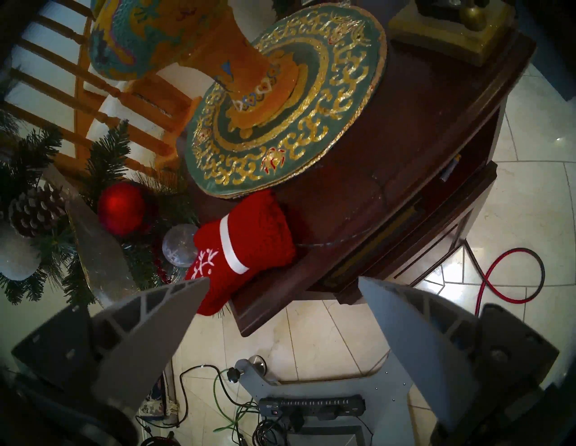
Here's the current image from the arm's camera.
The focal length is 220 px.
> What's the depth to the surface at column 245, row 335? Give it in inches.
About 6.5 inches
> How far is the dark cabinet located at column 389, row 187 from me, looking through this camera? Give it in inches.
About 5.0 inches
> Which object, the surface at column 286, row 164 or the surface at column 427, row 275, has more distance to the camera?
The surface at column 427, row 275
> If you stretched a string from the dark cabinet located at column 389, row 187 straight to the surface at column 133, row 358, how long would it be? Give it in inches.
About 5.7 inches
> ok so the surface at column 212, row 70 and the surface at column 96, row 160, which one is further away from the camera in this shot
The surface at column 96, row 160
> What is the true 3D distance from the surface at column 337, row 325 to the surface at column 96, row 160? Give it in inches.
About 32.6 inches
